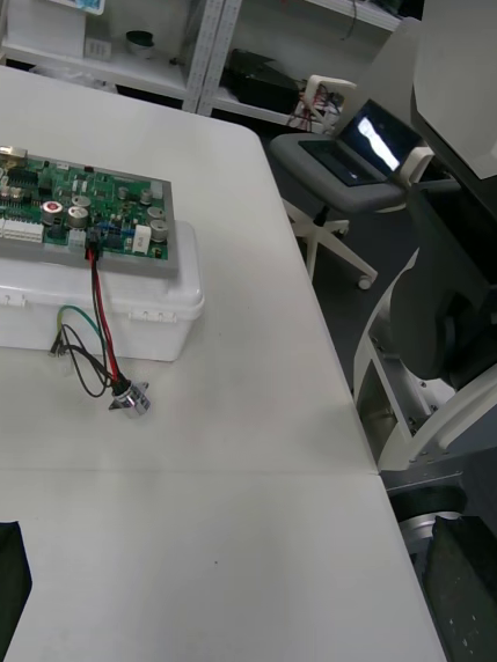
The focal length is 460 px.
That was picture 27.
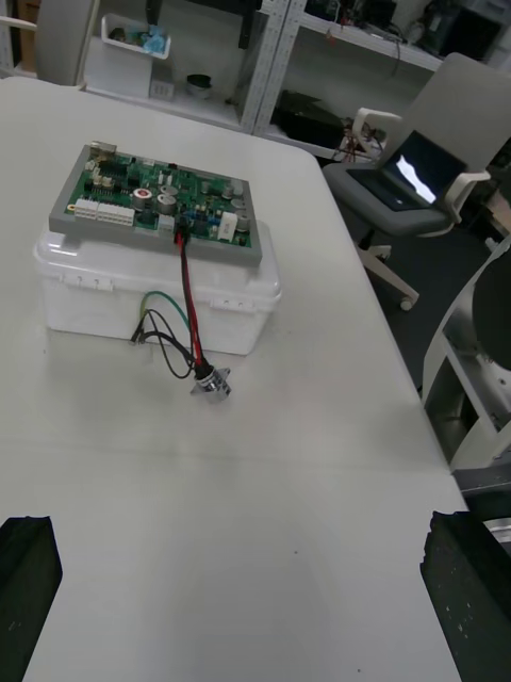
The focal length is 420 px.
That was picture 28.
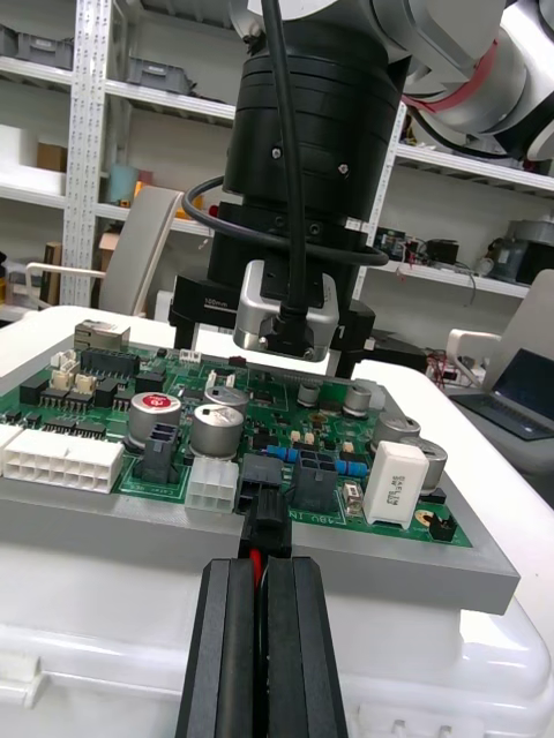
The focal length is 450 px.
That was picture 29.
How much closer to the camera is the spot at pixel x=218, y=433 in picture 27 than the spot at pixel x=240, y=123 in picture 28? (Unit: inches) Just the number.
86.8

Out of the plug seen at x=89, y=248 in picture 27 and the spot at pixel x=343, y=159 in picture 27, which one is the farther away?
spot at pixel x=343, y=159 in picture 27

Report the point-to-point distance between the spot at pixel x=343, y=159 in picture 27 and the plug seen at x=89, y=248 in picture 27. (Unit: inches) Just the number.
65.6

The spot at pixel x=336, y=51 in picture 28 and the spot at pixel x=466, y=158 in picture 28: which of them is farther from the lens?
spot at pixel x=336, y=51 in picture 28

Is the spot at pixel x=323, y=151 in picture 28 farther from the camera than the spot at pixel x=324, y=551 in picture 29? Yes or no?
yes

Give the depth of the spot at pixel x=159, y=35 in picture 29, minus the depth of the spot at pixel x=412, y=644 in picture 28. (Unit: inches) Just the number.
86.0

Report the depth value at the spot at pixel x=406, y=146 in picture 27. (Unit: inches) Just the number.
68.9

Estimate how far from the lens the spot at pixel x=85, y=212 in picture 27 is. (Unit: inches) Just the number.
16.3

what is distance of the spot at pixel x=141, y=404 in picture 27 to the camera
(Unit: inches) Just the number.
17.0

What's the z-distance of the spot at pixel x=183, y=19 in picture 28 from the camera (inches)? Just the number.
99.2

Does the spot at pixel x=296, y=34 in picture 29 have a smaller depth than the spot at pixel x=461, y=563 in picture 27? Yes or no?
no

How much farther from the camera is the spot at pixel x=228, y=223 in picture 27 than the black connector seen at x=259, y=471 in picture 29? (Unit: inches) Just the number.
25.9

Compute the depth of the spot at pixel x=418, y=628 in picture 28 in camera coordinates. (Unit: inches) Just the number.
13.8

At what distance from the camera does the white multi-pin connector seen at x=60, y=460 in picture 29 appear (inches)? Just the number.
5.1

